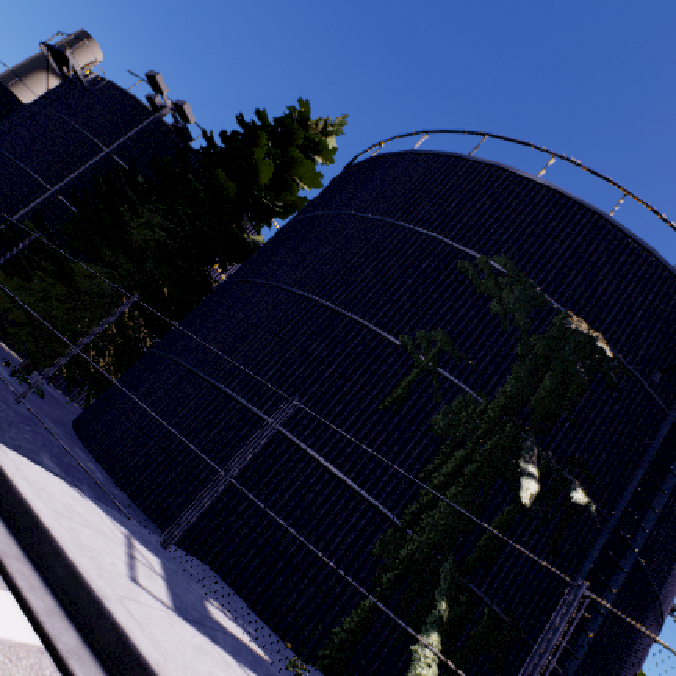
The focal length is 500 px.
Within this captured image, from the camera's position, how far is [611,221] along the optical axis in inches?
497

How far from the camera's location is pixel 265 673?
522cm

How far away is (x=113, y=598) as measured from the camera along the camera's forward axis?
145 inches

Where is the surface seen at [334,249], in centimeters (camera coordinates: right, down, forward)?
(-9, -230, 1350)

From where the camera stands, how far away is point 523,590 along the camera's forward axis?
9.40 meters

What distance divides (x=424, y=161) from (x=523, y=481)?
9.87 metres

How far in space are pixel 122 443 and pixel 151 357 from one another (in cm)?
348

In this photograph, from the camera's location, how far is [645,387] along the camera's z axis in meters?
11.4

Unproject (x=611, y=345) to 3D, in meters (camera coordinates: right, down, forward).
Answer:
(6.30, 0.19, 11.45)

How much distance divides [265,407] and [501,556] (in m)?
5.63

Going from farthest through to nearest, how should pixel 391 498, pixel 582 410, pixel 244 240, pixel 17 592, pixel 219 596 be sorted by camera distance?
pixel 244 240 > pixel 582 410 > pixel 391 498 > pixel 219 596 > pixel 17 592

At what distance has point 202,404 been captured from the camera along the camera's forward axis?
1114cm

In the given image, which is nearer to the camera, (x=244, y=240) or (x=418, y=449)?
(x=418, y=449)

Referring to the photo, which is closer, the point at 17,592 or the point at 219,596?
the point at 17,592

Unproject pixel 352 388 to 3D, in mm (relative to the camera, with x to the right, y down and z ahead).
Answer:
(329, 1108, 10590)

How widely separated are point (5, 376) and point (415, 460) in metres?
9.95

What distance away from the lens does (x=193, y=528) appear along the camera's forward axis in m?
9.35

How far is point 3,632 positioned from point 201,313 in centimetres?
1218

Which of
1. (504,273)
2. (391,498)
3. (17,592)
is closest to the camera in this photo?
(17,592)

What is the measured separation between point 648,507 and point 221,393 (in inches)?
395

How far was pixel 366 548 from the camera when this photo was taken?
905 centimetres

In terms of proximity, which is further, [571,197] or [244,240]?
[244,240]

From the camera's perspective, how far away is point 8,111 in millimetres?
37076
